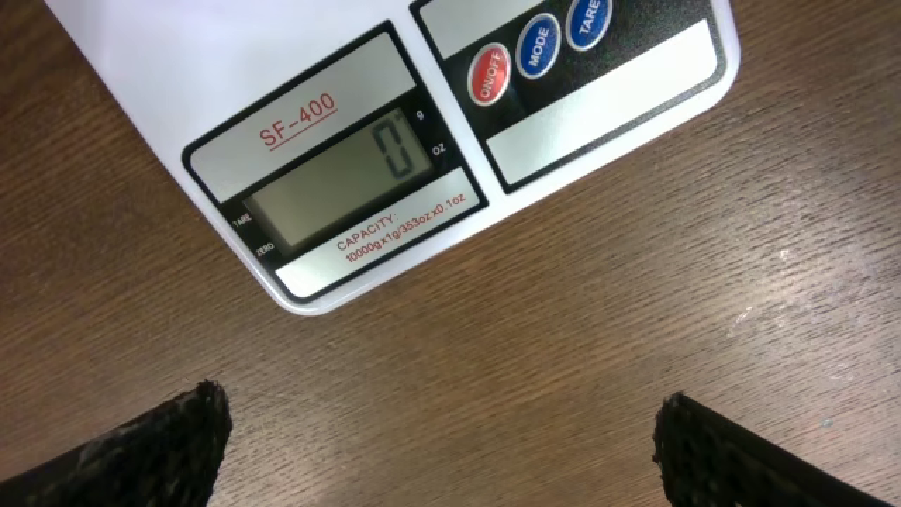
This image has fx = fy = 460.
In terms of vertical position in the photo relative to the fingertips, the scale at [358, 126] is further up.
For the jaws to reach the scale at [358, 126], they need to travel 25 mm left, 49 mm up and 56 mm forward.
